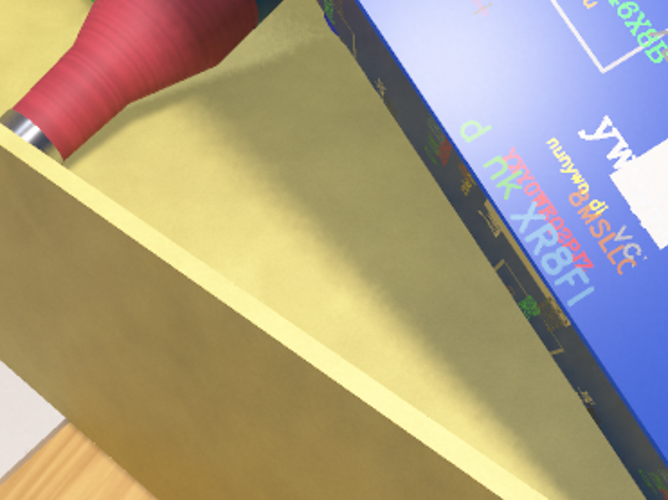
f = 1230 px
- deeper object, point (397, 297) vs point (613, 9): point (397, 297)
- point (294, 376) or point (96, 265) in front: point (294, 376)
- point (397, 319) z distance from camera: 0.421 m
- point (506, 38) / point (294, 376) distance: 0.101 m
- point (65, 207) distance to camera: 0.304 m
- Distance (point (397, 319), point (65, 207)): 0.151 m
